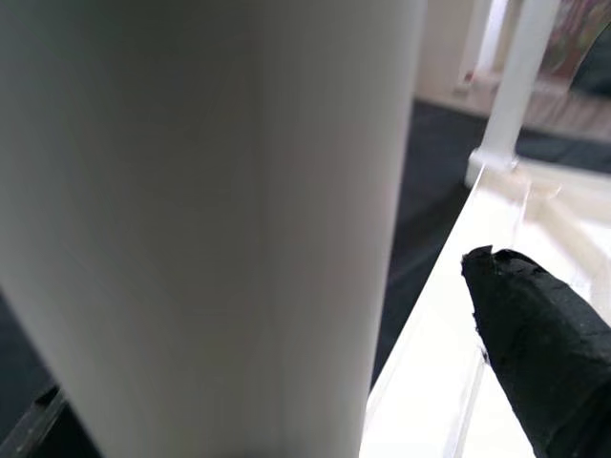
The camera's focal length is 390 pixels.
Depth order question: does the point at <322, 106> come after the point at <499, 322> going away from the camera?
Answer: No
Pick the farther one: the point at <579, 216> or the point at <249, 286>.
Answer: The point at <579, 216>, it's more distant.
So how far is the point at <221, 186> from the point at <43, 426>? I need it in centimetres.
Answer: Around 5.4 cm.
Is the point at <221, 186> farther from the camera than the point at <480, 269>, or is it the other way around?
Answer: That's the point at <480, 269>.
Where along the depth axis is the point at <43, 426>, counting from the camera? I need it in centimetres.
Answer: The point at <43, 426> sits about 6.5 cm away.
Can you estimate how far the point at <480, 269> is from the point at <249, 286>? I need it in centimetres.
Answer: 5.8 cm or so.
